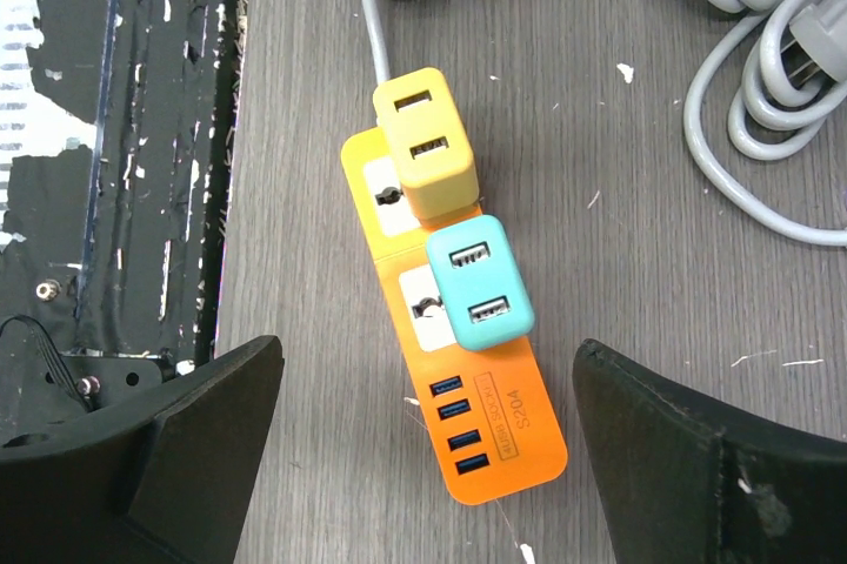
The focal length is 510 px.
Q: Is the gripper going to be short of the grey plug at column 835, row 26 even after moving 9 inches in the direction it points? Write 1 for yes and 0 for no.
A: 0
Q: hmm, the grey plug at column 835, row 26... left of my hand or right? Reply in plain English.
A: Relative to my fingers, the grey plug at column 835, row 26 is on my right.
